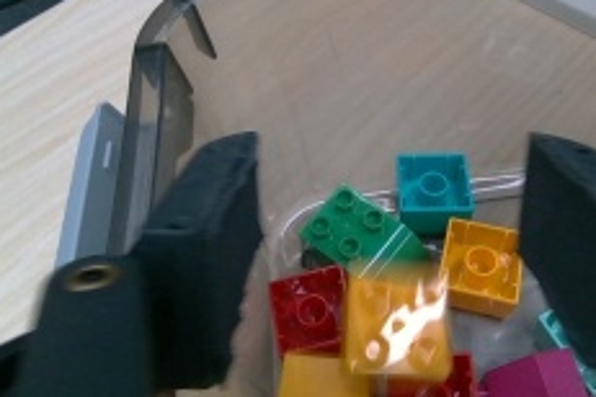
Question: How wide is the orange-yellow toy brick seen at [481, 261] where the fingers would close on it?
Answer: Just about 3.2cm.

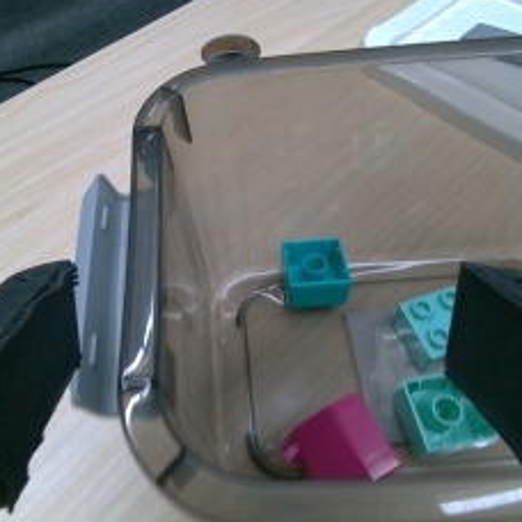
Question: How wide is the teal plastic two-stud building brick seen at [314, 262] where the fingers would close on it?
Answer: Just about 3.4cm.

